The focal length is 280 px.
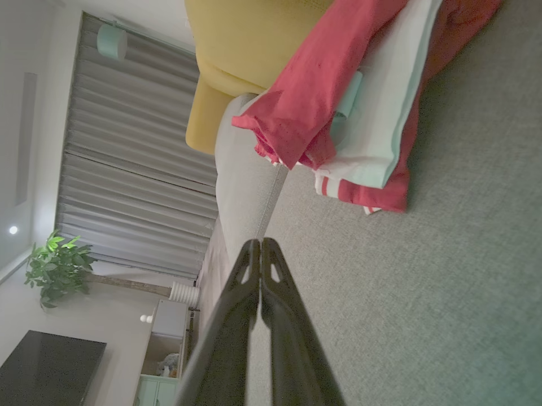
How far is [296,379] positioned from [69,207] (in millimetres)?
4386

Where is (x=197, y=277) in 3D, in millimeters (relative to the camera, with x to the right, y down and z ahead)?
(-1137, 1144, 4165)

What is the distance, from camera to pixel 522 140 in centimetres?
12.5

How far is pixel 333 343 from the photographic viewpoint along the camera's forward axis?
0.188 m

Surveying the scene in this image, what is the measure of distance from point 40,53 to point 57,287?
254.1cm

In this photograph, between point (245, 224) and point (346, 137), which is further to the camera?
point (245, 224)

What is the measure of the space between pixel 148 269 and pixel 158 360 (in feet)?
5.359

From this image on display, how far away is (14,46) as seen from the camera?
8.193ft

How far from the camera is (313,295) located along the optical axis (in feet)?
0.749

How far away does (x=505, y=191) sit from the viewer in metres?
0.125

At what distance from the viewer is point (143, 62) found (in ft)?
10.619

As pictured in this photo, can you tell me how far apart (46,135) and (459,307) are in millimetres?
4242

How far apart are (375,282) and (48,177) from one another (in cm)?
429.6

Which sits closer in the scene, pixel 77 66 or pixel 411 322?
pixel 411 322

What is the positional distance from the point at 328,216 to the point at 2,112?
3.641 metres

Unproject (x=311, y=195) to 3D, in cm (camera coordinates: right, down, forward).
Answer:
(4.1, -0.7, 29.2)

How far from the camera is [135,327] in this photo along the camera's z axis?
9.597 feet

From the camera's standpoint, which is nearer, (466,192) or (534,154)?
(534,154)

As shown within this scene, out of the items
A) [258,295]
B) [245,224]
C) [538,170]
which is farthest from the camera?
[245,224]

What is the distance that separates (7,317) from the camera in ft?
8.095

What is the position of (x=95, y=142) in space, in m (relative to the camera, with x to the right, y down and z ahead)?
(-2.164, -0.752, 3.373)

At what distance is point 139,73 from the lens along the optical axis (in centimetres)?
325.7

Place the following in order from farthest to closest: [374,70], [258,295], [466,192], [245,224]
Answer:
1. [245,224]
2. [374,70]
3. [466,192]
4. [258,295]
